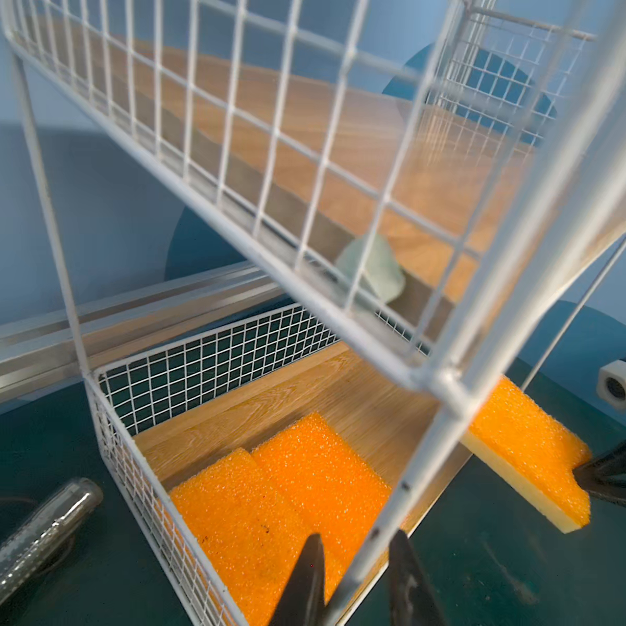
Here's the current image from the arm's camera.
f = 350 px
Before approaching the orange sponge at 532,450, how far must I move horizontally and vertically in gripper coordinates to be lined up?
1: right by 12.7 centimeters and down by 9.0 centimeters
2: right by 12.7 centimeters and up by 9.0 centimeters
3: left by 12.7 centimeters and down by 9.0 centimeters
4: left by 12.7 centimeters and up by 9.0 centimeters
1: right by 12.7 centimeters and down by 9.0 centimeters
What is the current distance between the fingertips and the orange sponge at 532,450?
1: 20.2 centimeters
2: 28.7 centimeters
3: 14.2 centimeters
1: 20.2 centimeters
